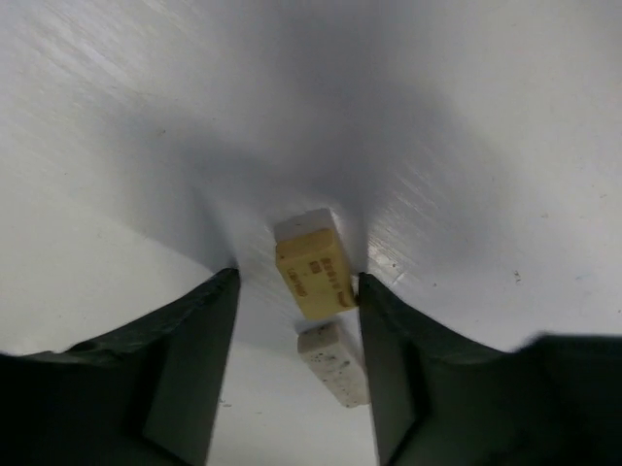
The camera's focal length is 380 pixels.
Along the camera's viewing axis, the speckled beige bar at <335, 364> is 0.17 meters out.
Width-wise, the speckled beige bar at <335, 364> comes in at 0.02 meters.
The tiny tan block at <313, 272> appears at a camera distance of 0.14 meters.
